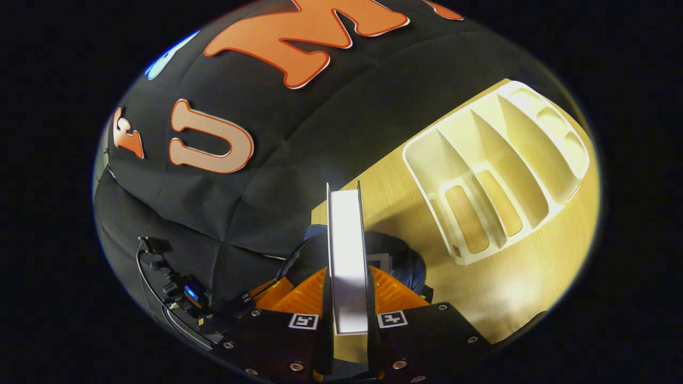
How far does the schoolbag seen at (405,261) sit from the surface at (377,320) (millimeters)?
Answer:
311 millimeters
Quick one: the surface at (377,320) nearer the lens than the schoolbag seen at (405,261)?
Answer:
yes
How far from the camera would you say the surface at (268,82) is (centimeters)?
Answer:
25.6 centimeters
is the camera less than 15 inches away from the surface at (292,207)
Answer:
no
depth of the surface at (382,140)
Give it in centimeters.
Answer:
49.6 centimeters
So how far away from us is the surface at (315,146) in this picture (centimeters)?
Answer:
46.7 centimeters
